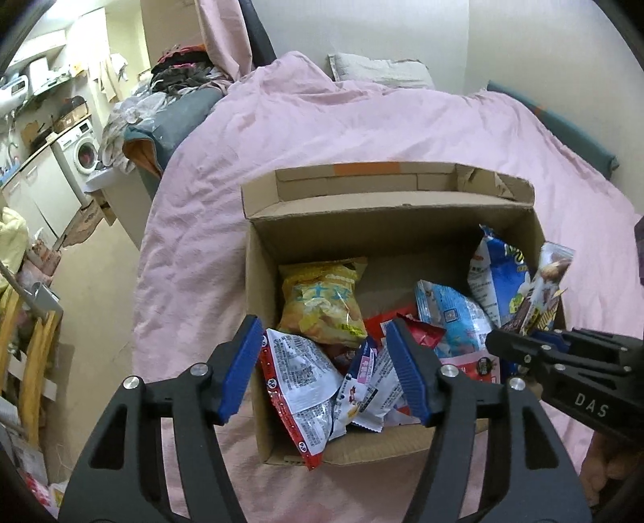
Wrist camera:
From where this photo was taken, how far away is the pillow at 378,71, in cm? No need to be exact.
109 cm
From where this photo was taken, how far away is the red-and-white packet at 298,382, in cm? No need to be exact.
15 cm
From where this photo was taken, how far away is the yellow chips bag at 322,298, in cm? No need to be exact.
20 cm
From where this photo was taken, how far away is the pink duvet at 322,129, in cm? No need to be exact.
62 cm
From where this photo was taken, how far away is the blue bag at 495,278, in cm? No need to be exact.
18 cm
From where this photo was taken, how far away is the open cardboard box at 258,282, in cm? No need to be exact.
18 cm
